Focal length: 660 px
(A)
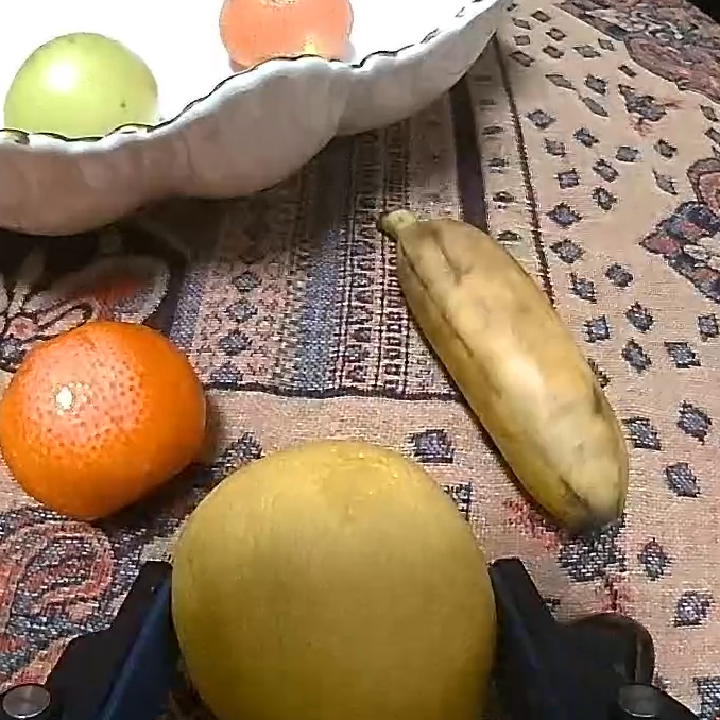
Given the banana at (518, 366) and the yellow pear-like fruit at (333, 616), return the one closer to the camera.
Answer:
From the camera's viewpoint, the closer of the banana at (518, 366) and the yellow pear-like fruit at (333, 616) is the yellow pear-like fruit.
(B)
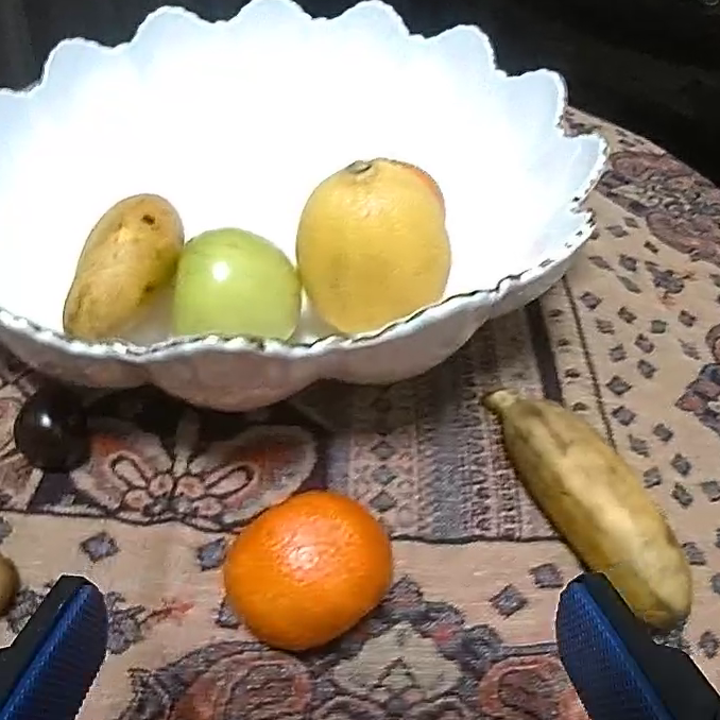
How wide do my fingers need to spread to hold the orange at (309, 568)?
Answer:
Edge to edge, the orange at (309, 568) spans 4.4 centimetres.
